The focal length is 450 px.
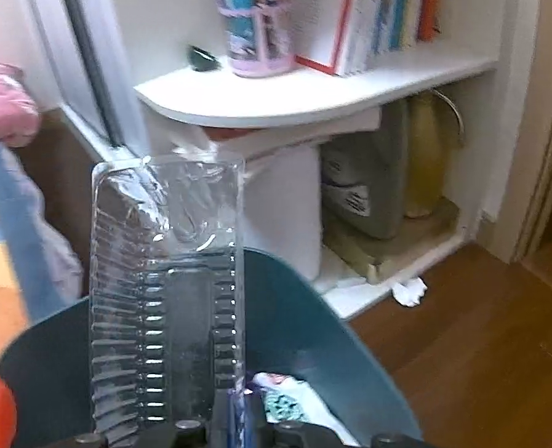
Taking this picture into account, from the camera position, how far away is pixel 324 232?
92.6cm

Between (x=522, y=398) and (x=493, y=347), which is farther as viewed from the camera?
(x=493, y=347)

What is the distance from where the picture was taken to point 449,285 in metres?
0.872

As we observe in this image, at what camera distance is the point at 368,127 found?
2.215 feet

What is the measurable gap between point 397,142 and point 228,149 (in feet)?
1.002

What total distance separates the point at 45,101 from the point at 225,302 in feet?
5.796

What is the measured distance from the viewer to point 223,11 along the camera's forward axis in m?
0.585

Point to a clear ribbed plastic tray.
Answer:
(164, 296)

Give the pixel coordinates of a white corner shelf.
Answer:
(309,93)

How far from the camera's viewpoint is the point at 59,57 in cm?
129.2

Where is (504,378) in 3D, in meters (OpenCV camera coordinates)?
(0.408, 0.253, 0.701)

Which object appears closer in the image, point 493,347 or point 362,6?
point 362,6

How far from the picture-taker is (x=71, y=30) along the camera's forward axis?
39.21 inches

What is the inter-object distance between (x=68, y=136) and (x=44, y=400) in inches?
57.29

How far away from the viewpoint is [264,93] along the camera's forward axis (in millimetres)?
592

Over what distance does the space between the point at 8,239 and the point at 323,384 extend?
36.5 cm

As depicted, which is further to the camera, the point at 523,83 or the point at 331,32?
the point at 523,83

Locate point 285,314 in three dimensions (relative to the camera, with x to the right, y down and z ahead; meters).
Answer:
(0.007, 0.064, 0.324)

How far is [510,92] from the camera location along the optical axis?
2.405 feet
